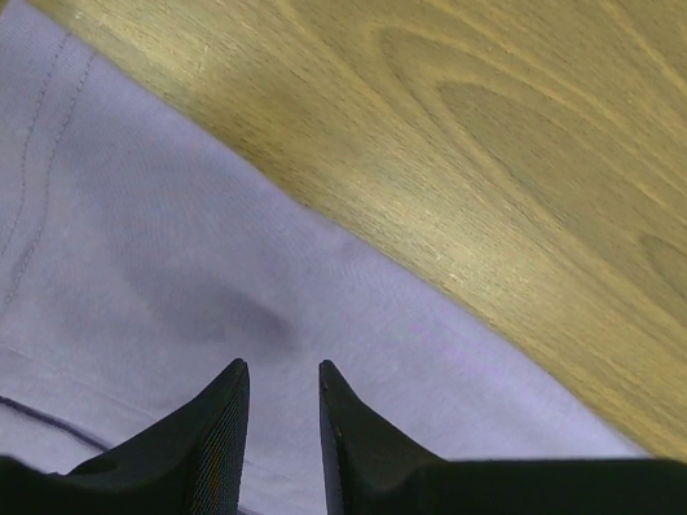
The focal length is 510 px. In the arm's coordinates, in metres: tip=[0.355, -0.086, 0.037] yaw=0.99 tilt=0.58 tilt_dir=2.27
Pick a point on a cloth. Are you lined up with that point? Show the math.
Cloth: at (87, 256)
Spot straight below the gripper: (271, 347)
Gap right in the picture ≈ -0.054 m
Gap up in the picture ≈ 0.033 m
Picture right, in the arm's axes = (cos(yaw), sin(yaw)) = (cos(0.99), sin(0.99)) = (0.549, 0.836)
Picture up, in the arm's axes = (-sin(yaw), cos(yaw)) = (-0.836, 0.549)
Move = gap right × picture right + gap up × picture up = -0.054 × (0.549, 0.836) + 0.033 × (-0.836, 0.549) = (-0.057, -0.027) m
Target = tip + move = (0.355, -0.086) + (-0.057, -0.027) = (0.298, -0.113) m
Length of the move = √((-0.057)² + (-0.027)²) = 0.063 m
Lined up (within 0.02 m)? 0.063 ≥ 0.02, so no
